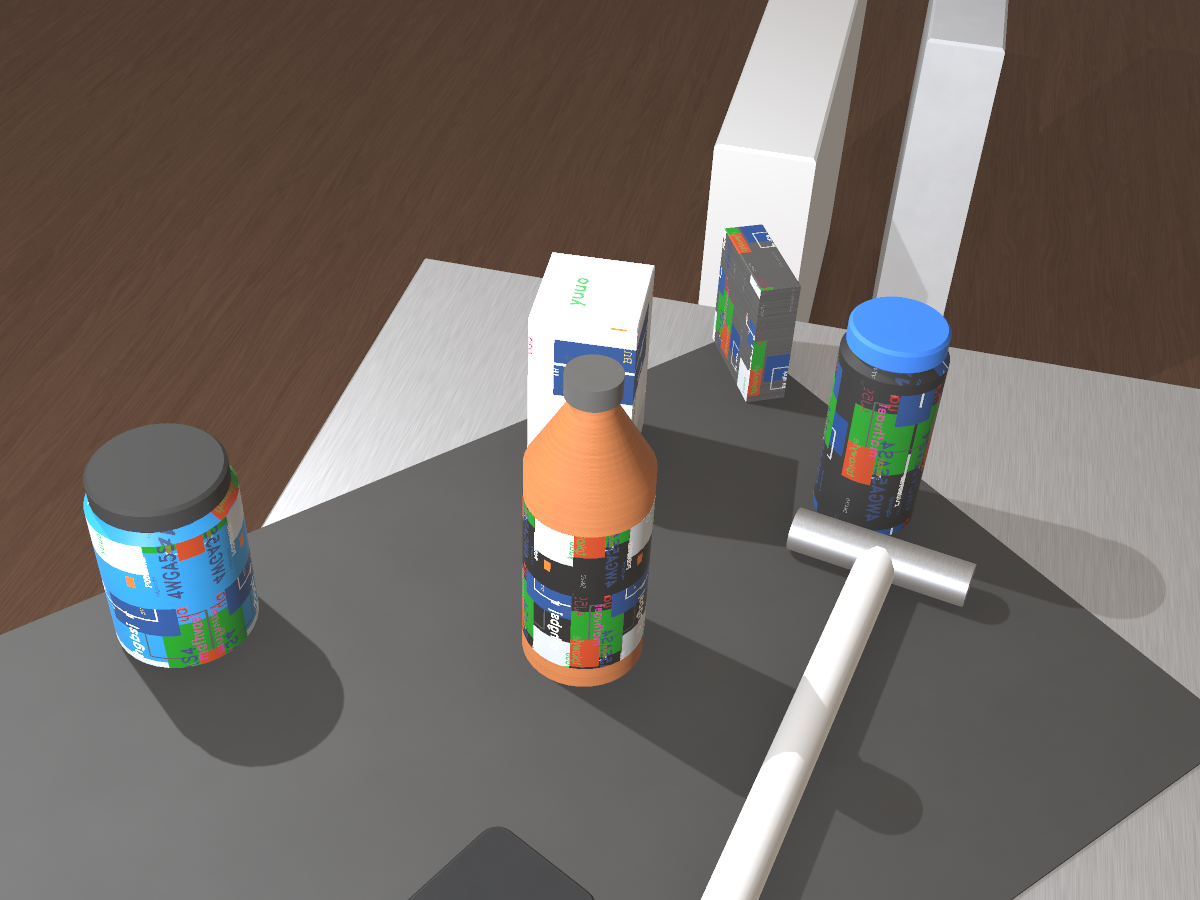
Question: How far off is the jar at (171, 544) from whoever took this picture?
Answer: The depth is 29.3 inches.

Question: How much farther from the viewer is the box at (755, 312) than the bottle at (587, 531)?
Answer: It's 9.1 inches deeper.

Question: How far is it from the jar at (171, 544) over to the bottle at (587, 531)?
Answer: Looks like 8.4 inches.

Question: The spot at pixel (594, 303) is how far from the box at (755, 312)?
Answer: Somewhere around 5.6 inches.

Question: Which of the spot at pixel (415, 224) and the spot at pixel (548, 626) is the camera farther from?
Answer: Farther: the spot at pixel (415, 224)

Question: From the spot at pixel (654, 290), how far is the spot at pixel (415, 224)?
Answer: About 19.5 inches apart.

